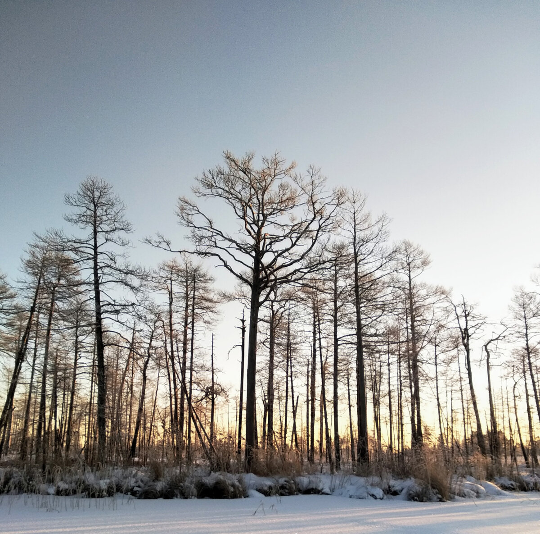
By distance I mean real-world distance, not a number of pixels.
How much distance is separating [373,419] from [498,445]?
7.05 m

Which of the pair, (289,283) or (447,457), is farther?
(289,283)

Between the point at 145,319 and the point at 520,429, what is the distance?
28.5 m

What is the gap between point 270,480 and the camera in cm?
923

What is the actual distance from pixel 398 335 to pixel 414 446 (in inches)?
297

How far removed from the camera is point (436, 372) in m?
24.8

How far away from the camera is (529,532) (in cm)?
476

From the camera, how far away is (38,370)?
18.3 meters

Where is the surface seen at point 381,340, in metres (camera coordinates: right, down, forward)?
(4.52, 2.99, 16.83)

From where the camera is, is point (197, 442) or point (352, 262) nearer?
point (197, 442)

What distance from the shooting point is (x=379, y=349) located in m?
17.3

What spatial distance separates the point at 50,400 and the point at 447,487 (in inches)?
805

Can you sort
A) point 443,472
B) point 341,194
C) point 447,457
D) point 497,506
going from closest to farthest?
1. point 497,506
2. point 443,472
3. point 447,457
4. point 341,194

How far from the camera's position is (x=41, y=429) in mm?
19844

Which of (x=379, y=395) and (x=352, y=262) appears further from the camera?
(x=379, y=395)

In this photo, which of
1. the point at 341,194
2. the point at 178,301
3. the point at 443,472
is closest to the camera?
the point at 443,472

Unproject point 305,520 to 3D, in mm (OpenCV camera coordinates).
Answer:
(470, 3320, 5445)

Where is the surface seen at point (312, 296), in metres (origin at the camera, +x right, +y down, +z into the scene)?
(2.15, 1.48, 21.00)

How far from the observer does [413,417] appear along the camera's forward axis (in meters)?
19.9

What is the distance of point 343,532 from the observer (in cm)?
460

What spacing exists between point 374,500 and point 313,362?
13.9 m

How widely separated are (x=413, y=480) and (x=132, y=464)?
7.00 m

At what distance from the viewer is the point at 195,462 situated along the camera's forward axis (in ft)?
31.5
